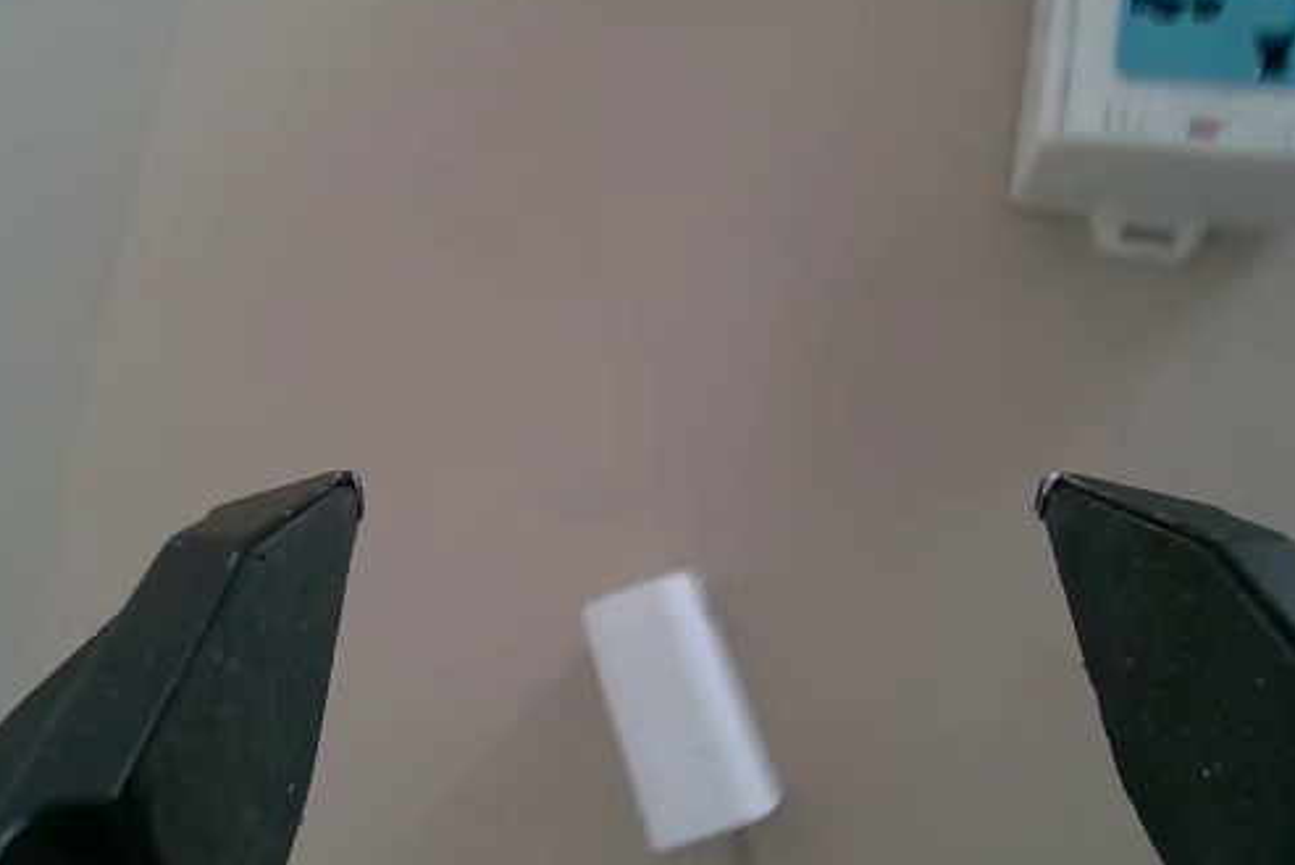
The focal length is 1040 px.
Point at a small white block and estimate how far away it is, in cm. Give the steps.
Location: (697, 766)
Edges: (642, 584), (720, 832)
Size in pixels = √((720 − 642)² + (832 − 584)²) = 260 px
Physical size ≈ 4.8 cm
Distance from the camera = focal length × physical size ÷ size in pixels = 1040 × 4.8 ÷ 260 = 19.2 cm
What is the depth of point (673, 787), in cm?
19.4
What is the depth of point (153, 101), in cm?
27.9
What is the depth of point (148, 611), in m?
0.069
